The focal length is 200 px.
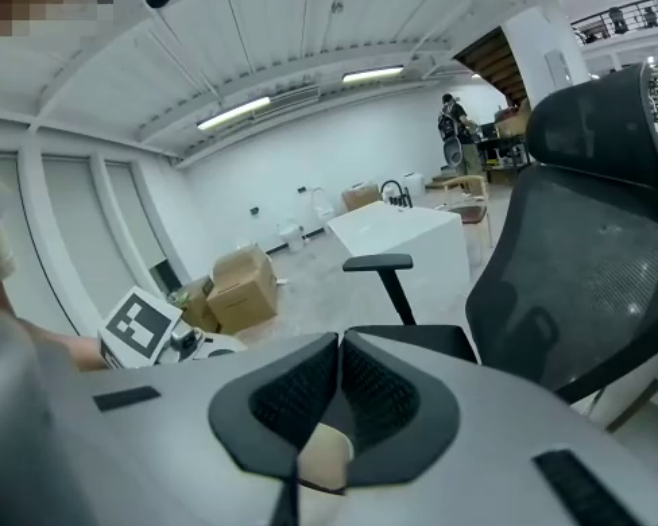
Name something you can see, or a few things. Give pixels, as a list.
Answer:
- case (322, 455)

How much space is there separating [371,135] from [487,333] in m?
4.691

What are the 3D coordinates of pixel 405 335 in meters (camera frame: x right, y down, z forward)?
(0.277, 0.274, 0.720)

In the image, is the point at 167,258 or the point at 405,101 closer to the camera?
the point at 167,258

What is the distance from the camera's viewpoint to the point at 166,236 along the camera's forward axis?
2.810 m

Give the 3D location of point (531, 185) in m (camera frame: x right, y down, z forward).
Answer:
(0.509, -0.179, 0.347)

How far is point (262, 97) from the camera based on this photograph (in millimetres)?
2438

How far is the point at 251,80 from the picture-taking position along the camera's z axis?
2.136m

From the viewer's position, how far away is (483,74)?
253.2 cm

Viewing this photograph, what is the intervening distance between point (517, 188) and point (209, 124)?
3.718 metres

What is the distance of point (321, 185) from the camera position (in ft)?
14.023

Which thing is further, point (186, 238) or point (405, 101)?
point (405, 101)

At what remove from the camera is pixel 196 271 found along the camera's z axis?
3.268m

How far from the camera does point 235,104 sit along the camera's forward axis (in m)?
2.703

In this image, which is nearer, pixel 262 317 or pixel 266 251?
pixel 262 317

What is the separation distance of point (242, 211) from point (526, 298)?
15.498ft

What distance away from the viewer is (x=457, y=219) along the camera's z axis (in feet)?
3.822

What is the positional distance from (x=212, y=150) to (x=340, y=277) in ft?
11.673
